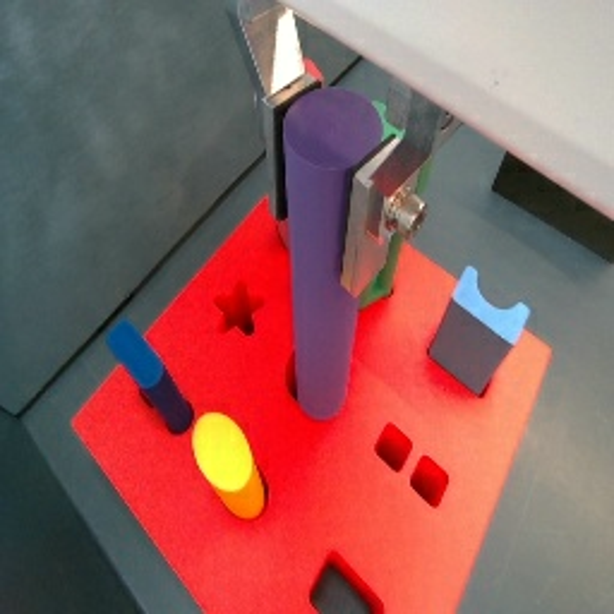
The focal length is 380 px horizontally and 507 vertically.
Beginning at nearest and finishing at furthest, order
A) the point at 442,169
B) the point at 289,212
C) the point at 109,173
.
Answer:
the point at 289,212, the point at 109,173, the point at 442,169

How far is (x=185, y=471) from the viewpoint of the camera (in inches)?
8.99

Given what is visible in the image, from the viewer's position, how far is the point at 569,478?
0.268 m

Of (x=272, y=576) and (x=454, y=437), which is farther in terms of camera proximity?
(x=454, y=437)

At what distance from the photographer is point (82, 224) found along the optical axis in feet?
1.035

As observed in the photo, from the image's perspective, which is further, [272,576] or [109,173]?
[109,173]

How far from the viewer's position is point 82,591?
219mm

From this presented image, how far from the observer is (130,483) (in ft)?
0.740

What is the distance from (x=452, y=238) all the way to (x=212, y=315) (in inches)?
9.24

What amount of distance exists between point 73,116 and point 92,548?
0.252 meters

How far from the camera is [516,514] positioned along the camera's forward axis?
0.259 m

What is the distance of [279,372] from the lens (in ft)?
0.833

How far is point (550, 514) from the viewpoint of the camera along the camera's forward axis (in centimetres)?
25.9

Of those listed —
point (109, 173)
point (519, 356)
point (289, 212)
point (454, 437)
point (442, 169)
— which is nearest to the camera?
point (289, 212)

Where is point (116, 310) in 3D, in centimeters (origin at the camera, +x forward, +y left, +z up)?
(33.8, 16.6, -0.1)

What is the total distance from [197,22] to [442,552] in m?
0.390

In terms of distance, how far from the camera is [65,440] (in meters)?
0.289

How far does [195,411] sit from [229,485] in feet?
0.254

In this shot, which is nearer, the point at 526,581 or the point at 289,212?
the point at 289,212

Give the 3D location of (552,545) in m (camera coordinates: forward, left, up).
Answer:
(0.251, -0.171, -0.120)

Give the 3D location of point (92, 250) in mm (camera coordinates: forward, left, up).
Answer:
(320, 178, 38)

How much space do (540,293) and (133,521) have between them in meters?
0.362

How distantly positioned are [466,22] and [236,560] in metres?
0.212
